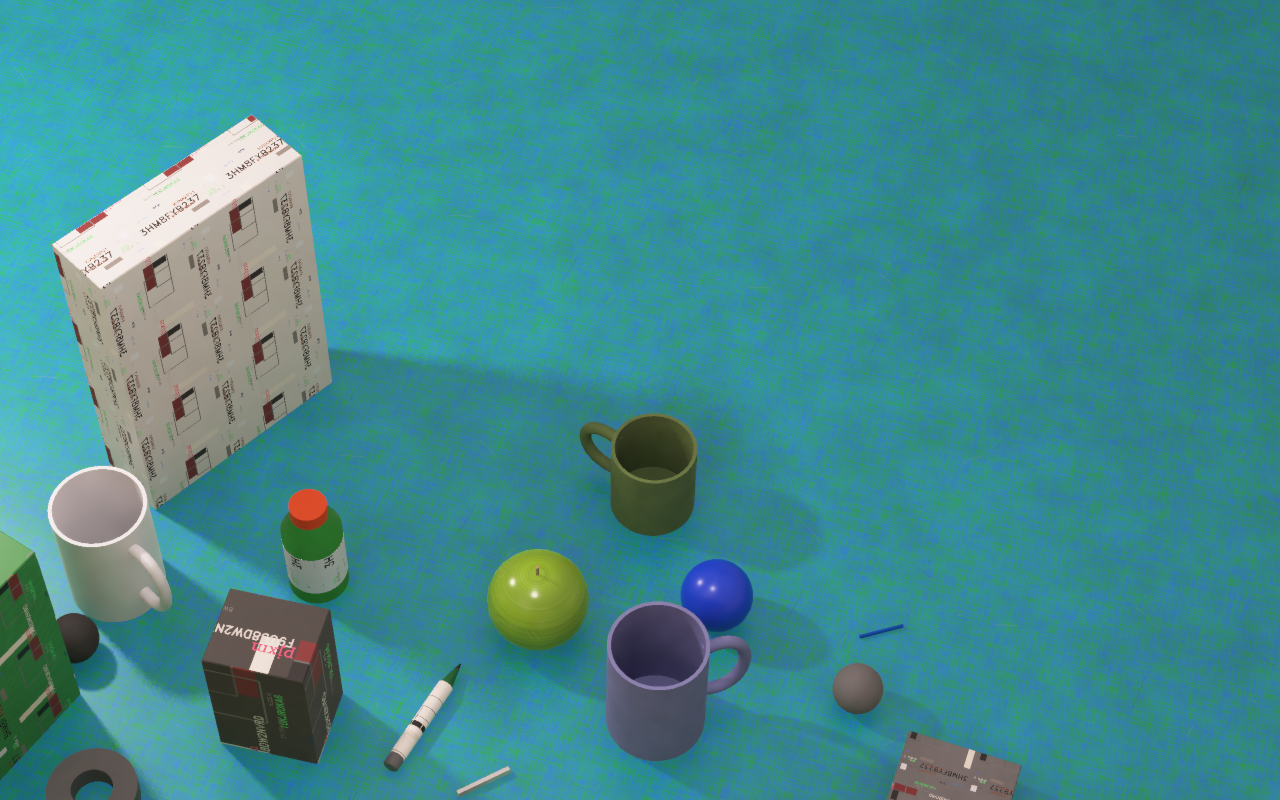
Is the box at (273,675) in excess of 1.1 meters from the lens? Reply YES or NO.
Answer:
YES
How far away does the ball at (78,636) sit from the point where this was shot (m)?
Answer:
2.0 meters
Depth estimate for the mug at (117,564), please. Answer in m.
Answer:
1.9 meters
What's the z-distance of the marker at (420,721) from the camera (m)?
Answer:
1.9 meters
